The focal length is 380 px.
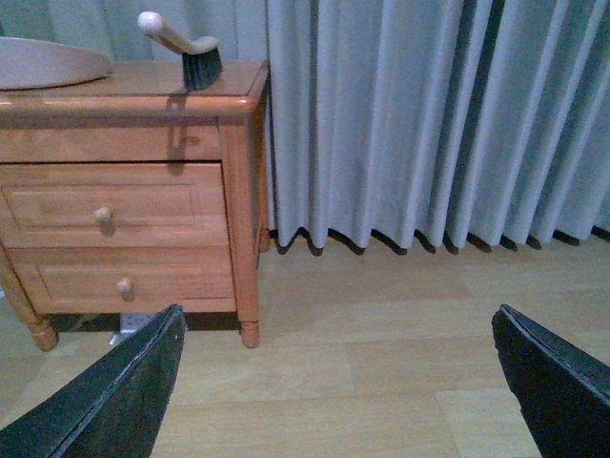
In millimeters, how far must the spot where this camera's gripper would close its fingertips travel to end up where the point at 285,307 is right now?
840

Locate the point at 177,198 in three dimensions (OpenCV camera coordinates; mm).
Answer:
(-198, -54, 590)

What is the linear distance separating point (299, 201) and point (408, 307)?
381 mm

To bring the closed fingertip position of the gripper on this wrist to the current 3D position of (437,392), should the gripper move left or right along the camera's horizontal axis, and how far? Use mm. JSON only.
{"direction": "right", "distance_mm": 242}

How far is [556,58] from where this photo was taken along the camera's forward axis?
0.82 meters

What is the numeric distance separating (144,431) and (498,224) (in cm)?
108.0

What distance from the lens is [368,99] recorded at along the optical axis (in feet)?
2.79

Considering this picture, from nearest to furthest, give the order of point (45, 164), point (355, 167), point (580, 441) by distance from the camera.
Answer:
1. point (580, 441)
2. point (45, 164)
3. point (355, 167)

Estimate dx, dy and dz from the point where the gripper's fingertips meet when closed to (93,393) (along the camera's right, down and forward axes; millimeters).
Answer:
(-46, 7, -32)

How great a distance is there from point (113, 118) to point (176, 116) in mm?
89

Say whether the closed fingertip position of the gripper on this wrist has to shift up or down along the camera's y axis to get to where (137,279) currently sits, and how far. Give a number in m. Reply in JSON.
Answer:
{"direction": "down", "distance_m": 0.058}

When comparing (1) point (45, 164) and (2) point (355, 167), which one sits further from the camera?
(2) point (355, 167)

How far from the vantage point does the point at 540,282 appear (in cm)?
99.1

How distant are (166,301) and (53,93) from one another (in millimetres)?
373

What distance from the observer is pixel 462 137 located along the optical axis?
918 mm

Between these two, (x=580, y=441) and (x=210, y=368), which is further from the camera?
(x=210, y=368)

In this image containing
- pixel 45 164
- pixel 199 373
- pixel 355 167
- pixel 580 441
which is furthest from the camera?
pixel 355 167

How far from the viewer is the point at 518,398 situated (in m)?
0.09

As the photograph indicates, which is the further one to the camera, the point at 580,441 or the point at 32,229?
the point at 32,229

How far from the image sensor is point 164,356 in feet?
0.29

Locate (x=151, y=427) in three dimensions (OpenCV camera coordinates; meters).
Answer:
(-0.034, 0.044, 0.084)

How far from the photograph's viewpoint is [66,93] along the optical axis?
0.53 m

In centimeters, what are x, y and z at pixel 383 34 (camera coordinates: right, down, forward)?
(15.9, -40.3, 76.4)

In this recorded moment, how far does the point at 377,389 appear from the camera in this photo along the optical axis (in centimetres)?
72.1

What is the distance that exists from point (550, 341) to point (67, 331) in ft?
3.14

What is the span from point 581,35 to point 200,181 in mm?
810

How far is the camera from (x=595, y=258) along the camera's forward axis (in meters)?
1.08
